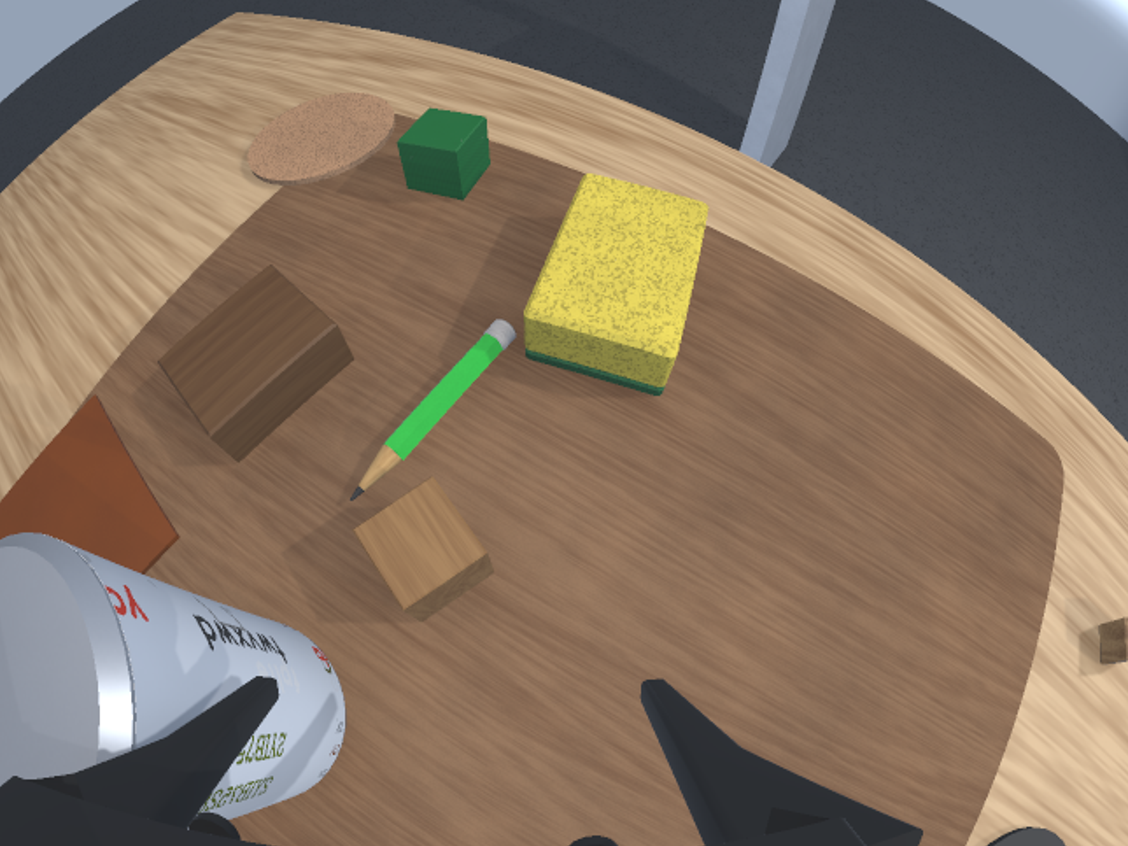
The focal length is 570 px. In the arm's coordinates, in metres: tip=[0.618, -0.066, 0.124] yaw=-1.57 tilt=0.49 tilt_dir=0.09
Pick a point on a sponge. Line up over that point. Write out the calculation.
Sponge: pixel (617, 284)
Where the gripper would land: (489, 693)
Offset right in the image: about 0.051 m
Offset up in the image: about 0.142 m
Image right, in the arm's axes = (cos(yaw), sin(yaw)) = (cos(-1.57), sin(-1.57)) = (0.001, -1.000)
Image up, in the arm's axes = (-sin(yaw), cos(yaw)) = (1.000, 0.001)
Move = offset right * image right + offset up * image up = 0.051 * (0.001, -1.000) + 0.142 * (1.000, 0.001) = (0.142, -0.051) m
Goal = tip + move = (0.618, -0.066) + (0.142, -0.051) = (0.760, -0.117) m
Distance to move = sqrt(0.142^2 + (-0.051)^2) = 0.151 m
Lined up before the move (within 0.02 m)? 0.151 >= 0.02, so no
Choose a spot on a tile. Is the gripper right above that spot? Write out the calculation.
Tile: pixel (86, 496)
Where the gripper would land: (489, 693)
Offset right in the image: about -0.186 m
Offset up in the image: about 0.073 m
Image right, in the arm's axes = (cos(yaw), sin(yaw)) = (cos(-1.57), sin(-1.57)) = (0.001, -1.000)
Image up, in the arm's axes = (-sin(yaw), cos(yaw)) = (1.000, 0.001)
Move = offset right * image right + offset up * image up = -0.186 * (0.001, -1.000) + 0.073 * (1.000, 0.001) = (0.073, 0.186) m
Goal = tip + move = (0.618, -0.066) + (0.073, 0.186) = (0.691, 0.120) m
Distance to move = sqrt(0.073^2 + 0.186^2) = 0.200 m
Lined up (within 0.02 m)? 0.200 >= 0.02, so no
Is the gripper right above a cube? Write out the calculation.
Cube: pixel (424, 550)
Where the gripper would land: (489, 693)
Offset right in the image: about -0.017 m
Offset up in the image: about 0.043 m
Image right, in the arm's axes = (cos(yaw), sin(yaw)) = (cos(-1.57), sin(-1.57)) = (0.001, -1.000)
Image up, in the arm's axes = (-sin(yaw), cos(yaw)) = (1.000, 0.001)
Move = offset right * image right + offset up * image up = -0.017 * (0.001, -1.000) + 0.043 * (1.000, 0.001) = (0.043, 0.017) m
Goal = tip + move = (0.618, -0.066) + (0.043, 0.017) = (0.661, -0.049) m
Distance to move = sqrt(0.043^2 + 0.017^2) = 0.046 m
Lined up (within 0.02 m)? 0.046 >= 0.02, so no
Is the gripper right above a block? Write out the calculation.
Block: pixel (254, 361)
Where the gripper would land: (489, 693)
Offset right in the image: about -0.089 m
Offset up in the image: about 0.119 m
Image right, in the arm's axes = (cos(yaw), sin(yaw)) = (cos(-1.57), sin(-1.57)) = (0.001, -1.000)
Image up, in the arm's axes = (-sin(yaw), cos(yaw)) = (1.000, 0.001)
Move = offset right * image right + offset up * image up = -0.089 * (0.001, -1.000) + 0.119 * (1.000, 0.001) = (0.119, 0.089) m
Goal = tip + move = (0.618, -0.066) + (0.119, 0.089) = (0.737, 0.023) m
Distance to move = sqrt(0.119^2 + 0.089^2) = 0.149 m
Lined up (within 0.02 m)? 0.149 >= 0.02, so no
